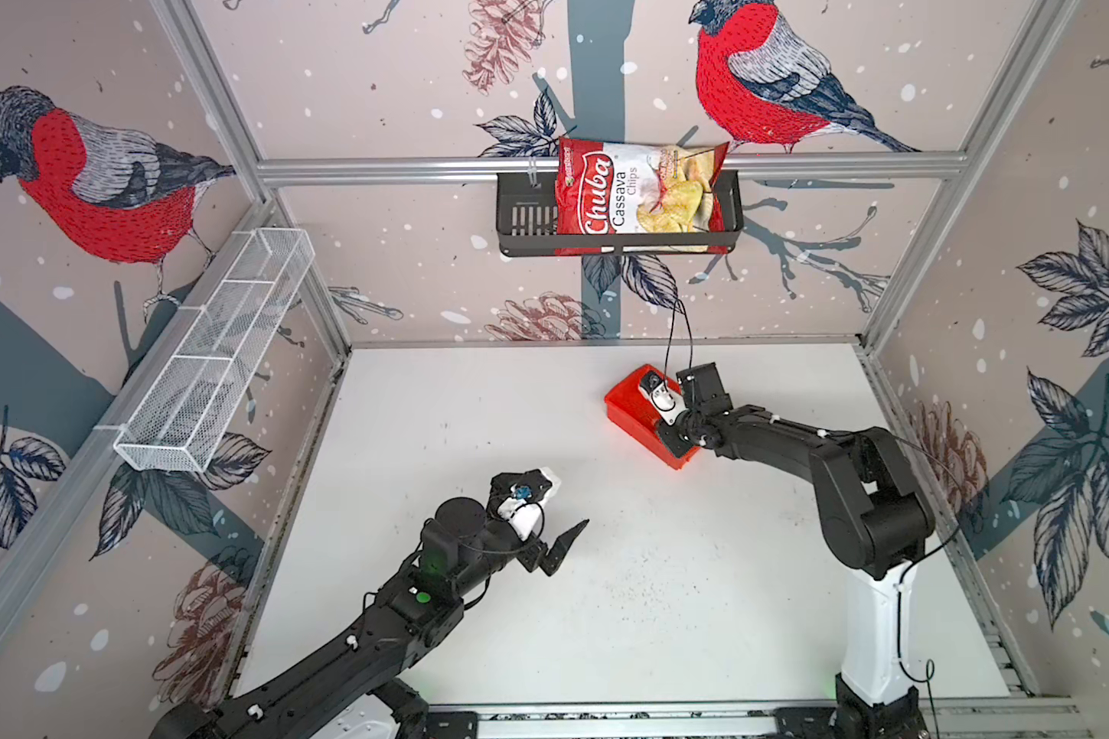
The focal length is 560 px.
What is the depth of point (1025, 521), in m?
0.85
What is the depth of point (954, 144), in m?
0.94
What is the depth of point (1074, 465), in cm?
76.2
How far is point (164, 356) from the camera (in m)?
0.72
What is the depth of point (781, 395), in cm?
115.7
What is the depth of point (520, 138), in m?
0.94
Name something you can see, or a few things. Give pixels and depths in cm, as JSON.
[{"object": "white wire mesh shelf", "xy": [179, 424], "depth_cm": 70.7}, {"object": "red cassava chips bag", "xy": [605, 187], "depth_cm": 88.9}]
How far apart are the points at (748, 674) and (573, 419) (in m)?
0.53
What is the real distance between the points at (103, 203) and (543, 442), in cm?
72.3
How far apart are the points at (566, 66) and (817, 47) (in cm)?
38.1
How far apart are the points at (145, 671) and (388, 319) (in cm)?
73.8
